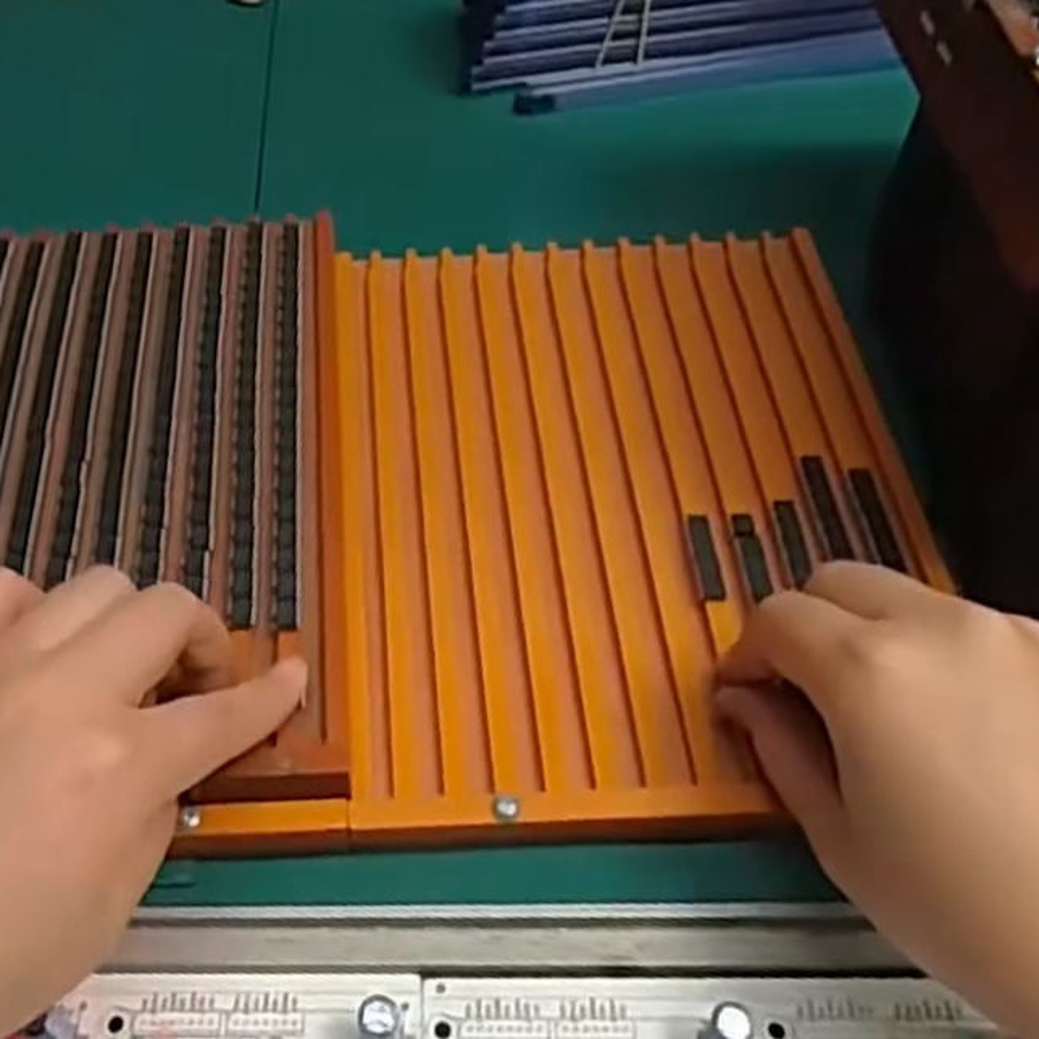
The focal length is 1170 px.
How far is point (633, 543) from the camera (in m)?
0.378
